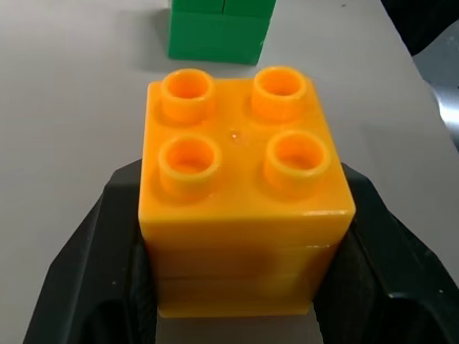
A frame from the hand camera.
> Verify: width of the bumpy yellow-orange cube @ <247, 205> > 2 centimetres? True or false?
True
